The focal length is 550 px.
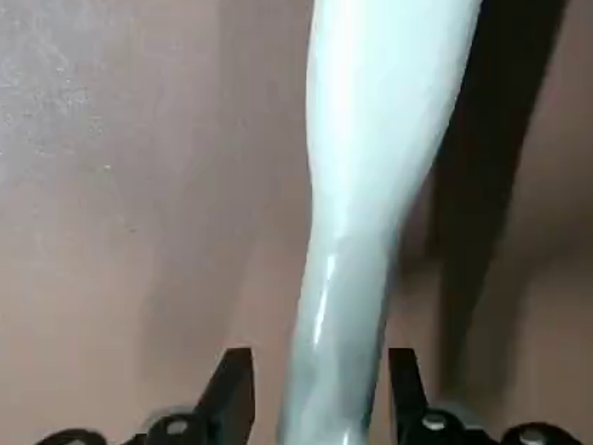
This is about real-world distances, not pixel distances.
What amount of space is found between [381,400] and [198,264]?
0.297 feet

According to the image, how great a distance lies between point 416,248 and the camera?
0.198 metres

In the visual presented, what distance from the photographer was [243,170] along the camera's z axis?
19.5 cm

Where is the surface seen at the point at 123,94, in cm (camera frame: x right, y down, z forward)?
(-5.8, -4.3, 19.1)

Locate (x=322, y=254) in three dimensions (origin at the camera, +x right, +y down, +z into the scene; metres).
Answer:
(0.007, 0.008, 0.135)

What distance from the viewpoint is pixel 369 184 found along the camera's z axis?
0.128 m

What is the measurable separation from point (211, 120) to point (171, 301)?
73 millimetres

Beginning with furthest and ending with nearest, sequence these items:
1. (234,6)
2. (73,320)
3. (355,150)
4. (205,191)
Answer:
(73,320)
(205,191)
(234,6)
(355,150)

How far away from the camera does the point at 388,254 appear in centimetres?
13.3

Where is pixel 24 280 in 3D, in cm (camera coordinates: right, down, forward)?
(-10.2, 2.1, 22.2)

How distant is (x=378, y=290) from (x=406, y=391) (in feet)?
0.078

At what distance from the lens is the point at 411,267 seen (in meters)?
0.201

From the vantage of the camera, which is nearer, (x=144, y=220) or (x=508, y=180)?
(x=508, y=180)

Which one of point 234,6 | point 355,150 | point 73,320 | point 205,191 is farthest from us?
point 73,320

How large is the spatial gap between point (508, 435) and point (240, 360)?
70 mm

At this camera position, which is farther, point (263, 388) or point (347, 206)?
point (263, 388)

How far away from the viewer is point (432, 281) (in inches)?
7.97

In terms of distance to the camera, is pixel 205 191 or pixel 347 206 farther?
pixel 205 191

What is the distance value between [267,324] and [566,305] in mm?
113

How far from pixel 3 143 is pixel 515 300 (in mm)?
193

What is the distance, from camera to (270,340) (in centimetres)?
21.9

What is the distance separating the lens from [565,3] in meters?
0.161

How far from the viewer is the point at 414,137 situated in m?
0.125
